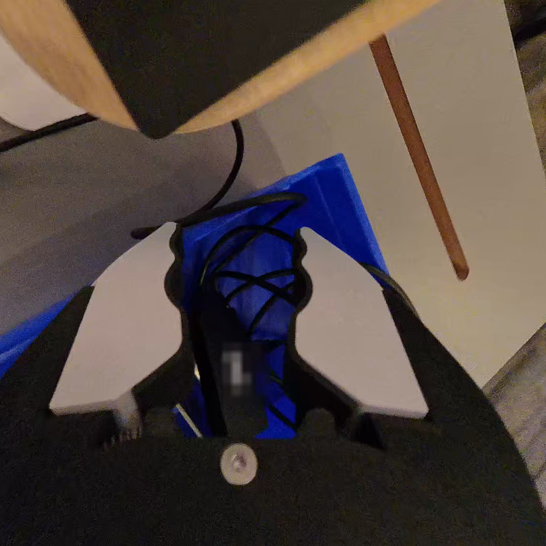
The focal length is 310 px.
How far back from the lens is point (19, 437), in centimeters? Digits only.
5.4
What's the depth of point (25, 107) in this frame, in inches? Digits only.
6.9
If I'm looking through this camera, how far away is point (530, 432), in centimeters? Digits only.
217.8
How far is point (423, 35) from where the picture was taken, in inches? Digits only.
11.6
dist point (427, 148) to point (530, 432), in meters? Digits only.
2.550
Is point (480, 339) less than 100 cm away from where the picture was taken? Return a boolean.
true
